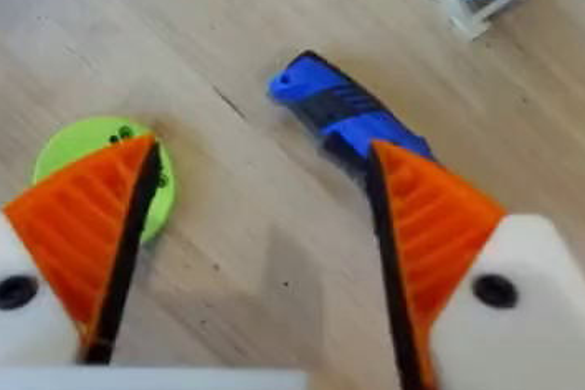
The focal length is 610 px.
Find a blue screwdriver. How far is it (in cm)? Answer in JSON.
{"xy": [342, 114], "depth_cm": 41.1}
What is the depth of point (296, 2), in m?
0.464
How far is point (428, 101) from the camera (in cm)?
47.2
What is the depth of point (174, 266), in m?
0.396
